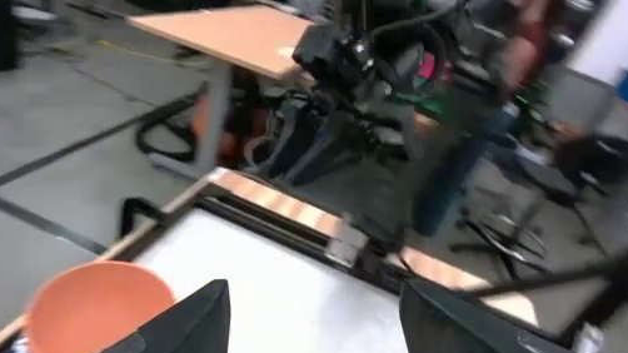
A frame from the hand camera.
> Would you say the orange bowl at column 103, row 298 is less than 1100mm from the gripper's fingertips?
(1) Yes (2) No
1
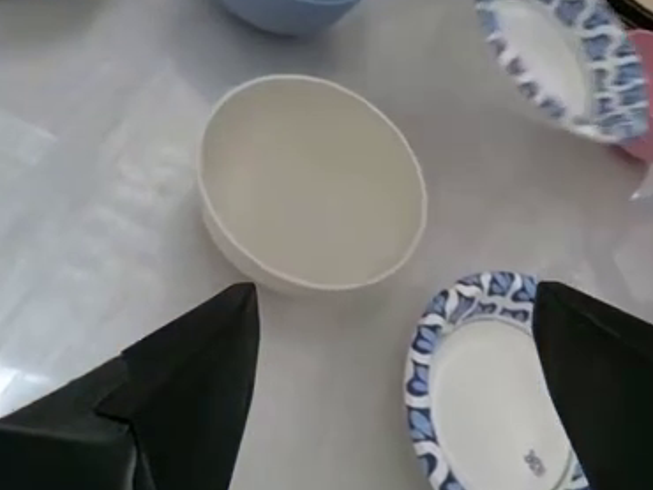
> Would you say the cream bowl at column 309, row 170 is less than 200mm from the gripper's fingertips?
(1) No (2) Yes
1
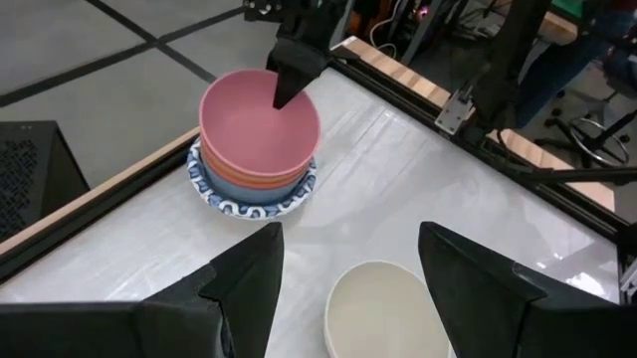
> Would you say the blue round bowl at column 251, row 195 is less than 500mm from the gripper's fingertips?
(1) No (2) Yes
2
